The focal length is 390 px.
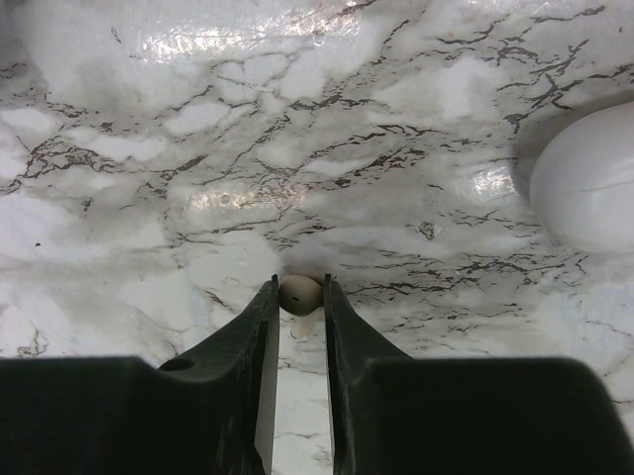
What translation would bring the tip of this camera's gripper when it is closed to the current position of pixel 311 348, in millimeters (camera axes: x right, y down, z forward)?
(3, 28, 20)

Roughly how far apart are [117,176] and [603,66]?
0.16 metres

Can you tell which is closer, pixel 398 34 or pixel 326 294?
pixel 398 34

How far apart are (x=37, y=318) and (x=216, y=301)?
10.4 centimetres

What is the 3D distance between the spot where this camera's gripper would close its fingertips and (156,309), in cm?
7.4

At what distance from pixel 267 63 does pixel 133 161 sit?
0.06 metres

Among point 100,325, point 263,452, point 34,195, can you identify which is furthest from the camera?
point 100,325

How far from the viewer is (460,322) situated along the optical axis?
14.8 cm

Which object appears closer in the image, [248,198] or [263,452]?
[263,452]

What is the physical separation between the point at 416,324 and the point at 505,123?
0.08 m

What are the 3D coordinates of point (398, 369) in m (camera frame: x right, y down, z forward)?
(0.007, 0.011, 0.034)

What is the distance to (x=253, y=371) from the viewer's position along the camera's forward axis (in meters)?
0.08

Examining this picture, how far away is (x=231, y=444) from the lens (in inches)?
2.45

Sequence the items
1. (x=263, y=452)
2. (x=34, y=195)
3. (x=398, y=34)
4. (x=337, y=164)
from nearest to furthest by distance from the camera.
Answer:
1. (x=263, y=452)
2. (x=398, y=34)
3. (x=337, y=164)
4. (x=34, y=195)

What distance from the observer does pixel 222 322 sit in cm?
17.1

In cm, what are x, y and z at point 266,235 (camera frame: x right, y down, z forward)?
(-2.0, -0.2, 14.6)

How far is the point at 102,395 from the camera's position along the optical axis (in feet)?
0.11

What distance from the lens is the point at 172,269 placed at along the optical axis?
6.40 inches

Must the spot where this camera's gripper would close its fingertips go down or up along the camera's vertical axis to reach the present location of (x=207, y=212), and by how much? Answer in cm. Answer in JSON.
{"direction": "up", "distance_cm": 3.0}

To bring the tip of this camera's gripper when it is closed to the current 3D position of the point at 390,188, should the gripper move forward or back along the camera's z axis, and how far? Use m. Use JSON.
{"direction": "back", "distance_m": 0.021}

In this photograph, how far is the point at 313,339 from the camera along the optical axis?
0.17m

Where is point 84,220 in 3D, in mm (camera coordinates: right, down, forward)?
(-97, -8, 159)

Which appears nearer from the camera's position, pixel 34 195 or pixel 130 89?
pixel 130 89

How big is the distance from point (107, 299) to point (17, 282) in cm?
4.8

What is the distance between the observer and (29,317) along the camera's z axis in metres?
0.20

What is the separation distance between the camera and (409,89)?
11.3 centimetres

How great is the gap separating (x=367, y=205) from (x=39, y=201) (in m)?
0.14
